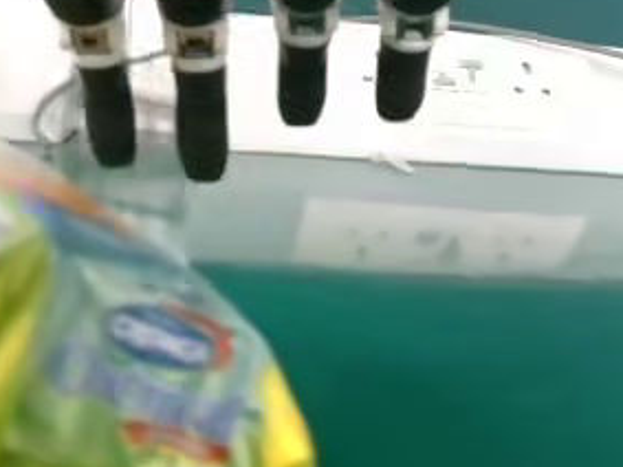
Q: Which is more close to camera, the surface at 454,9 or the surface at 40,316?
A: the surface at 40,316
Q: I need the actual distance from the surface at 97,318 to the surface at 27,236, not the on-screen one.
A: 0.5 inches
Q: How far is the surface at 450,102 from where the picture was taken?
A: 22.9 inches
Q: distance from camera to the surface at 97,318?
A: 3.4 inches
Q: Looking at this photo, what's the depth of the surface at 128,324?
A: 3.5 inches
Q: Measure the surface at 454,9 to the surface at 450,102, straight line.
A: 3.9 inches
